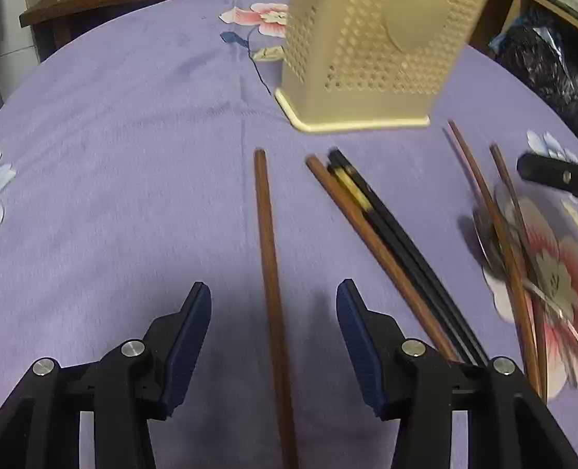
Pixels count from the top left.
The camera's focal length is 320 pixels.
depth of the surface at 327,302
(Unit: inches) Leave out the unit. 5.8
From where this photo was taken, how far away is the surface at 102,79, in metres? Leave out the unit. 0.228
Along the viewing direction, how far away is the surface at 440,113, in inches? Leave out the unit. 10.8
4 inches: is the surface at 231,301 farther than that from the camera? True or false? True.
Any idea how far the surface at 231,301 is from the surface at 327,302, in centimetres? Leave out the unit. 4.4
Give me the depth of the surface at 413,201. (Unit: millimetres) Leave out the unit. 195
